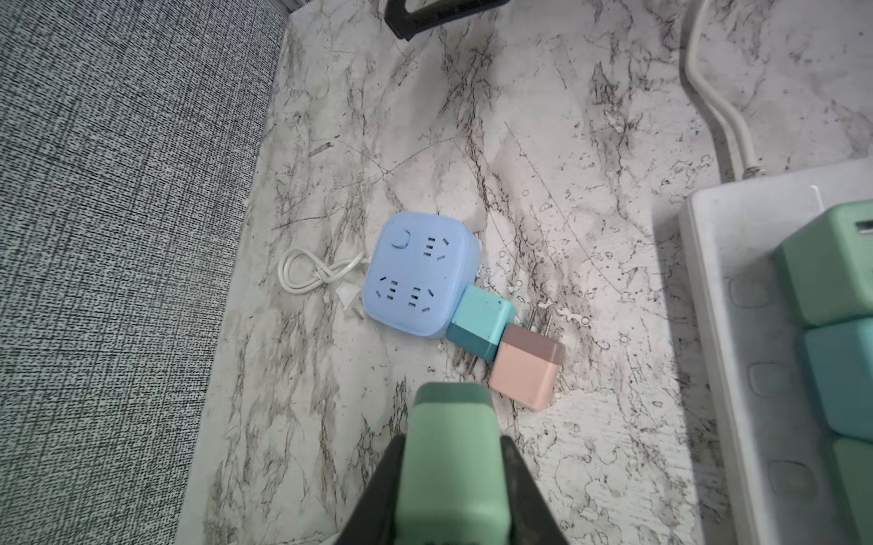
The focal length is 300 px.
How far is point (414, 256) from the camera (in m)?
0.266
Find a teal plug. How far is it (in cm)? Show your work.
Location: (483, 314)
Edge pixels: (455, 310), (502, 332)
Apparent size = √((502 - 455)² + (332 - 310)²) = 52 px
True size ≈ 3.9 cm
Depth = focal length · true size / apparent size = 300 · 3.9 / 52 = 22.5 cm
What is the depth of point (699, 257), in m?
0.175
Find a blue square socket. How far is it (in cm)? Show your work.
Location: (423, 269)
Edge pixels: (401, 330), (441, 215)
Apparent size = √((441 - 401)² + (330 - 215)²) = 122 px
True size ≈ 9.7 cm
Depth = focal length · true size / apparent size = 300 · 9.7 / 122 = 23.9 cm
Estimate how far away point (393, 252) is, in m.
0.277
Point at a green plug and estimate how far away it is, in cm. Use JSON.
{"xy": [453, 498], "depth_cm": 6.7}
